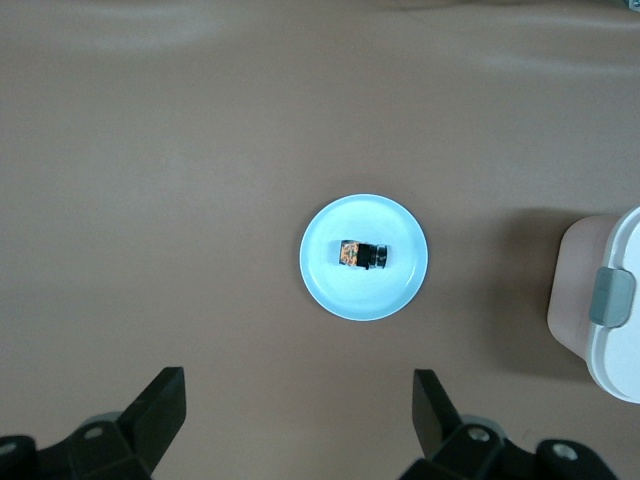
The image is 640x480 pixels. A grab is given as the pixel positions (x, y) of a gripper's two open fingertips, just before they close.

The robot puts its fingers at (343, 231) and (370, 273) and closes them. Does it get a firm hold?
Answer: Yes

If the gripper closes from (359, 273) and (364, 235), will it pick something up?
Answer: Yes

